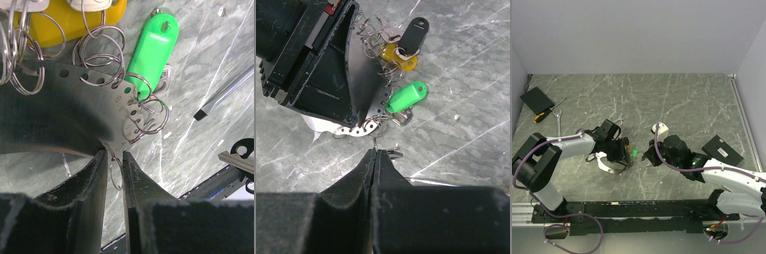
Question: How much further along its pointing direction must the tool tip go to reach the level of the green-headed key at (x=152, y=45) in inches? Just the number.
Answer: 1.1

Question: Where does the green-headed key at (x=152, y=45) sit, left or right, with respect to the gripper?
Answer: right

